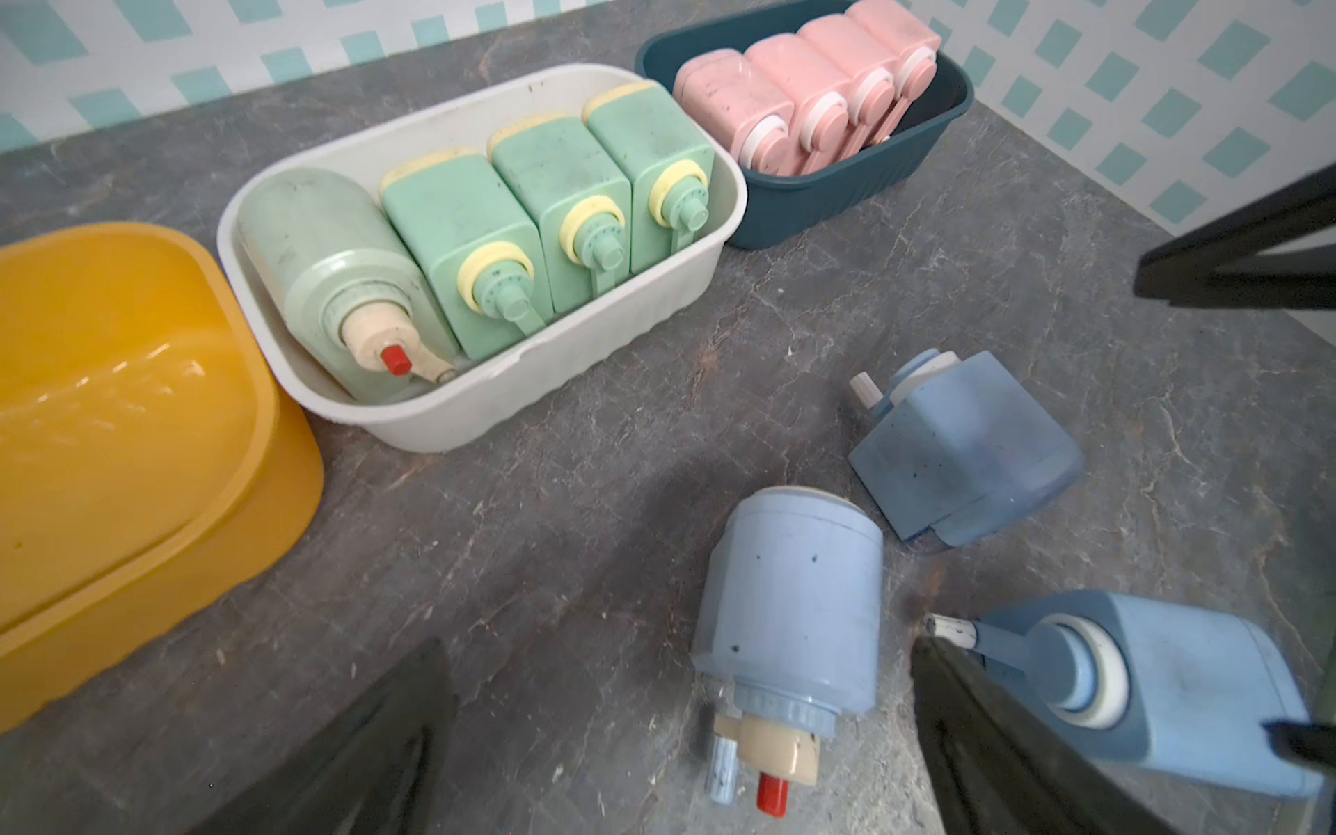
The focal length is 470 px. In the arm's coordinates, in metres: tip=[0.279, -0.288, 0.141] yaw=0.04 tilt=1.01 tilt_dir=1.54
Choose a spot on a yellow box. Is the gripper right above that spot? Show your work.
Yellow box: at (164, 476)
Spot straight below the gripper: (642, 686)
Gap right in the picture ≈ -0.228 m
Gap up in the picture ≈ 0.080 m
Picture right, in the arm's axes = (cos(yaw), sin(yaw)) = (cos(0.04), sin(0.04)) = (0.999, 0.040)
Picture up, in the arm's axes = (-sin(yaw), cos(yaw)) = (-0.040, 0.999)
Move = gap right * picture right + gap up * picture up = -0.228 * (0.999, 0.040) + 0.080 * (-0.040, 0.999) = (-0.231, 0.071) m
Target = tip + move = (0.279, -0.288) + (-0.231, 0.071) = (0.048, -0.217) m
Distance to move = sqrt((-0.231)^2 + 0.071^2) = 0.242 m
Lined up (within 0.02 m)? 0.242 >= 0.02, so no
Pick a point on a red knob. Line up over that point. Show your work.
Red knob: at (772, 795)
Spot straight below the gripper: (642, 686)
Gap right in the picture ≈ 0.041 m
Gap up in the picture ≈ -0.031 m
Picture right, in the arm's axes = (cos(yaw), sin(yaw)) = (cos(0.04), sin(0.04)) = (0.999, 0.040)
Picture up, in the arm's axes = (-sin(yaw), cos(yaw)) = (-0.040, 0.999)
Move = gap right * picture right + gap up * picture up = 0.041 * (0.999, 0.040) + (-0.031) * (-0.040, 0.999) = (0.042, -0.029) m
Target = tip + move = (0.279, -0.288) + (0.042, -0.029) = (0.321, -0.317) m
Distance to move = sqrt(0.042^2 + (-0.029)^2) = 0.051 m
Already lined up (within 0.02 m)? 0.051 >= 0.02, so no
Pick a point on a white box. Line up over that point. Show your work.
White box: at (447, 415)
Spot straight below the gripper: (642, 686)
Gap right in the picture ≈ -0.088 m
Gap up in the picture ≈ 0.092 m
Picture right, in the arm's axes = (cos(yaw), sin(yaw)) = (cos(0.04), sin(0.04)) = (0.999, 0.040)
Picture up, in the arm's axes = (-sin(yaw), cos(yaw)) = (-0.040, 0.999)
Move = gap right * picture right + gap up * picture up = -0.088 * (0.999, 0.040) + 0.092 * (-0.040, 0.999) = (-0.092, 0.088) m
Target = tip + move = (0.279, -0.288) + (-0.092, 0.088) = (0.187, -0.200) m
Distance to move = sqrt((-0.092)^2 + 0.088^2) = 0.127 m
Already lined up (within 0.02 m)? 0.127 >= 0.02, so no
